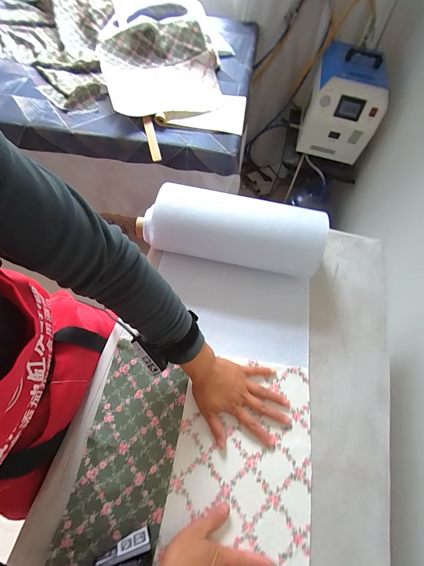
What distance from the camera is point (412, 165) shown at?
3.686ft

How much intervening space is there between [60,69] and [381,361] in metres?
1.341

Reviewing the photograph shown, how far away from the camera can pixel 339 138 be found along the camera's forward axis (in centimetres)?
110.5

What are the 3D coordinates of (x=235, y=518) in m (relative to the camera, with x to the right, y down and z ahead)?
(0.034, 0.344, 0.364)

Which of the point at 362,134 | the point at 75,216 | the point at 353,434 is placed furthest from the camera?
the point at 362,134

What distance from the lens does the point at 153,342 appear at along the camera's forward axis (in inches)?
13.80

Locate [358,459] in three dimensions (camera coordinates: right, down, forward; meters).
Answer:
(0.231, 0.277, 0.393)

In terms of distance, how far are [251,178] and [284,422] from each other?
66.86 inches

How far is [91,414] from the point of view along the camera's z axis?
16.21 inches

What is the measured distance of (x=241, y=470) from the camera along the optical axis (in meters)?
0.389

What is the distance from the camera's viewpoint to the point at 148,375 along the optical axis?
44.3 centimetres

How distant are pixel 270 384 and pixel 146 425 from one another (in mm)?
220

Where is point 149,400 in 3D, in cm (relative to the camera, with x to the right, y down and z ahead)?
(-10.7, 20.1, 42.5)

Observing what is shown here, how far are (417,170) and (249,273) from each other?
1.156 meters

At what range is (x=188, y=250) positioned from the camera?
51.9 centimetres

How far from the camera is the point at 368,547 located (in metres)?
0.356

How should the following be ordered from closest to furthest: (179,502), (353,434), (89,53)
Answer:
(179,502) → (353,434) → (89,53)

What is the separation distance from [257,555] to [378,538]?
0.588 ft

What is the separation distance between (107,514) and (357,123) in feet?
4.709

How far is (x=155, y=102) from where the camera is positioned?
94.3cm

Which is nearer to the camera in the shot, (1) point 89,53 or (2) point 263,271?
(2) point 263,271

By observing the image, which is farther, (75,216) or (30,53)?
(30,53)

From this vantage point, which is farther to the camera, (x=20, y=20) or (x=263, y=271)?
(x=20, y=20)
